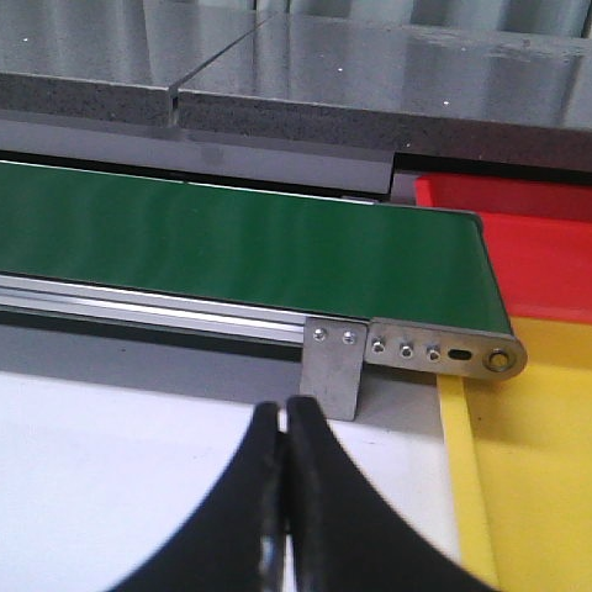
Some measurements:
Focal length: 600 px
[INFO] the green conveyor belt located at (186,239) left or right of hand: left
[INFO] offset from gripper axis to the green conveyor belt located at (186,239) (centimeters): 6.0 to the left, then 3.7 down
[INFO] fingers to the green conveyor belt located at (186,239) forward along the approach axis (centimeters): 26.8
